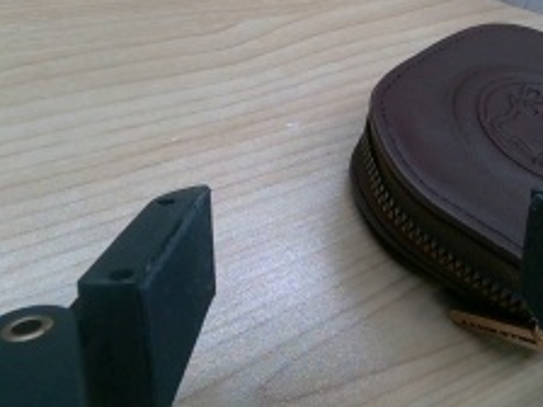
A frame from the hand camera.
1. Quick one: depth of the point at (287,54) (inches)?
Roughly 7.6 inches.
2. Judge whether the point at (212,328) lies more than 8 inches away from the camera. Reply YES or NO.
NO.
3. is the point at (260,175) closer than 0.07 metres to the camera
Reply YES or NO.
NO.
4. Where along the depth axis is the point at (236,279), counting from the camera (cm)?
About 13.7 centimetres.
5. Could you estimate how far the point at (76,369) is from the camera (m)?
Maybe 0.060 metres.
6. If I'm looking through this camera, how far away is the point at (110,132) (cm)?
The depth is 16.2 centimetres.
